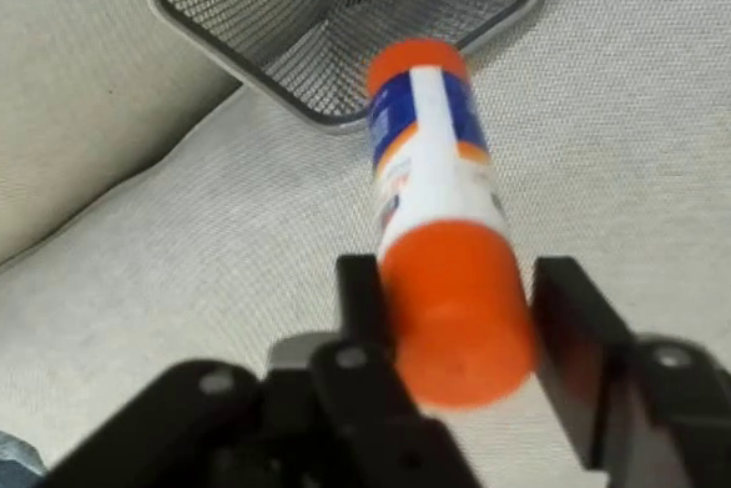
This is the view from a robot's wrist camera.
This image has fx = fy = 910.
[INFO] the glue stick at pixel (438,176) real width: 1.0 inches
